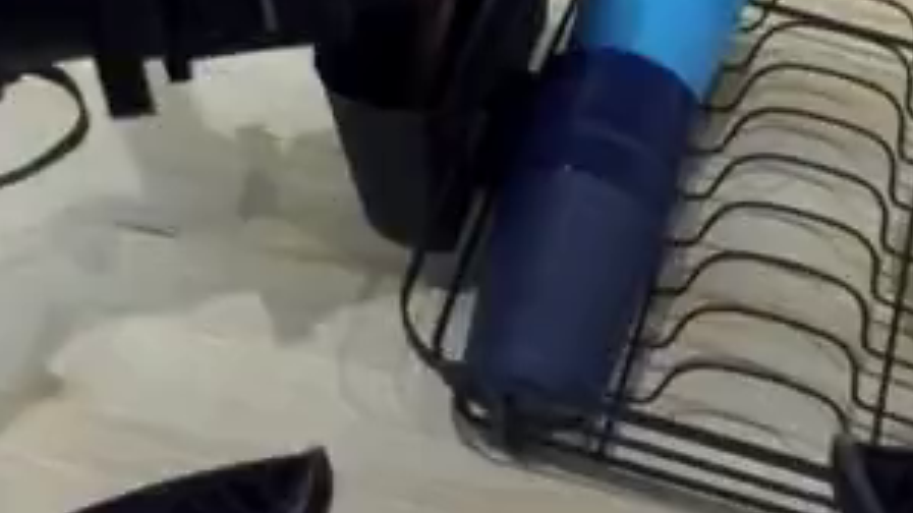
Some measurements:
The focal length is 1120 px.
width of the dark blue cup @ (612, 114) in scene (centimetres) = 6.4
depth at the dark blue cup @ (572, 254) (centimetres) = 42.0
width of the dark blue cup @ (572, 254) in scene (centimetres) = 6.1
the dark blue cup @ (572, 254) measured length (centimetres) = 8.8
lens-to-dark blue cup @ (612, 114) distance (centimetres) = 43.9
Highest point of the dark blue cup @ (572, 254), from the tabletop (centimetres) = 8.8
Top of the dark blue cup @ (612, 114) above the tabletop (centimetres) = 9.3
